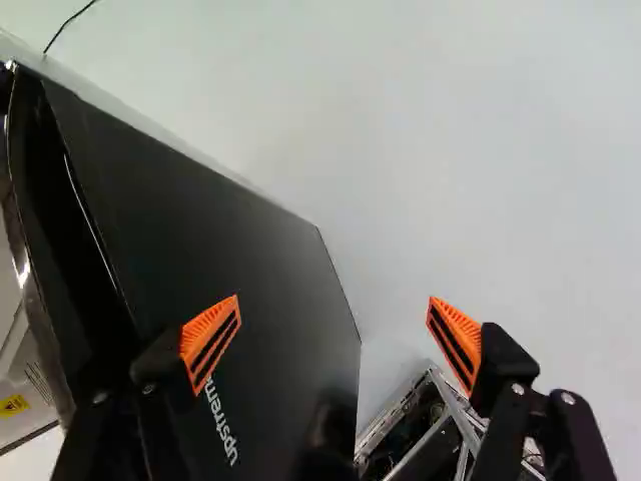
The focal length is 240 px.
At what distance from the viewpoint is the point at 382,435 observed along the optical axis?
2.539ft

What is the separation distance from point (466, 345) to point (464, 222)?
0.813m

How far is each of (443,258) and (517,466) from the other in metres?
0.825

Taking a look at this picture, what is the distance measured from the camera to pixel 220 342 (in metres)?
0.158

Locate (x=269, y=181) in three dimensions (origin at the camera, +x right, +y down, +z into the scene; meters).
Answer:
(-0.238, -0.277, 0.943)

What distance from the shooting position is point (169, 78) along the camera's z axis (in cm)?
101.9

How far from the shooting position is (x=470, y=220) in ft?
2.694

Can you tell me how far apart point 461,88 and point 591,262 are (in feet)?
2.390

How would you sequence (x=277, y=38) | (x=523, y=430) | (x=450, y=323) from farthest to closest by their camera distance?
(x=277, y=38)
(x=450, y=323)
(x=523, y=430)

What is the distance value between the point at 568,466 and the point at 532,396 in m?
0.027

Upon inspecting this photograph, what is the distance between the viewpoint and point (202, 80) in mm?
995

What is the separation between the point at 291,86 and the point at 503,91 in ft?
2.515

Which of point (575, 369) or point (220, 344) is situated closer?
point (220, 344)

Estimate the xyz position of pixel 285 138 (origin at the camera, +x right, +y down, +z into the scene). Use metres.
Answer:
(-0.174, -0.445, 0.936)

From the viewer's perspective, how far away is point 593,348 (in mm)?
759

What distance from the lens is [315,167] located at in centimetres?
91.3

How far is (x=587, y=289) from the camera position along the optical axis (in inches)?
30.04

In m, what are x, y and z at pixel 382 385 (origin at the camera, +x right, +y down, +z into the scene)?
(0.186, 0.477, 0.854)

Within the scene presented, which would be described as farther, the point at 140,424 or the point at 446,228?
the point at 446,228

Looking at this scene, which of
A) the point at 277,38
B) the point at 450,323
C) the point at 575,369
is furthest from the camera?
the point at 277,38

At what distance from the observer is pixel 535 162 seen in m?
0.793

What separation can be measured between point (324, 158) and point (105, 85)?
1117mm

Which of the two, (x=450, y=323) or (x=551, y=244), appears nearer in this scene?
(x=450, y=323)
